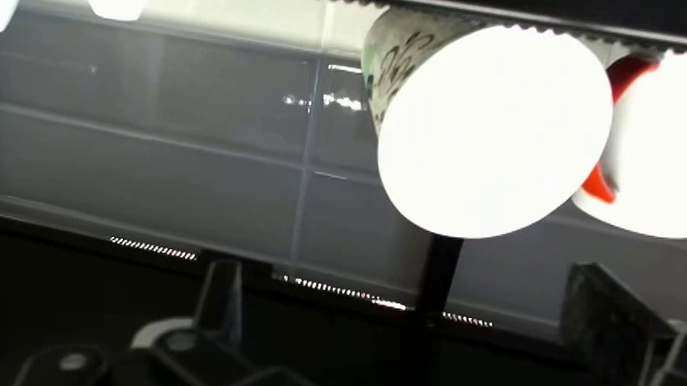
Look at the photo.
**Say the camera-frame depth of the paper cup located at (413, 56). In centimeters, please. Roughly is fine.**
Roughly 24 cm.

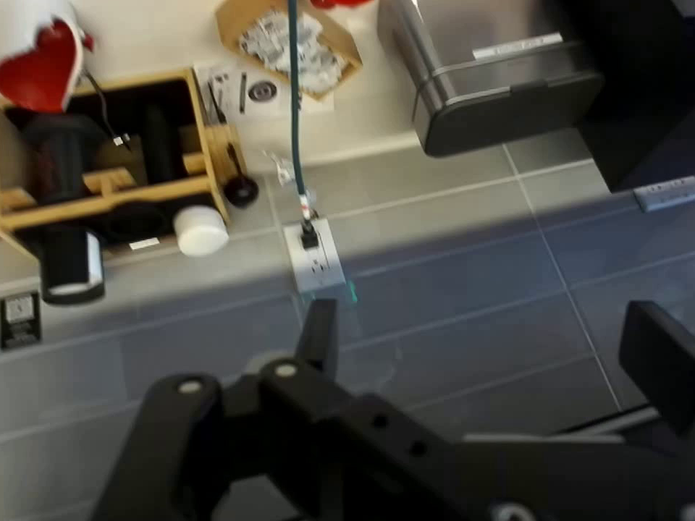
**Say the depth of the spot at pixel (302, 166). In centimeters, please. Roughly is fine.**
Roughly 86 cm.

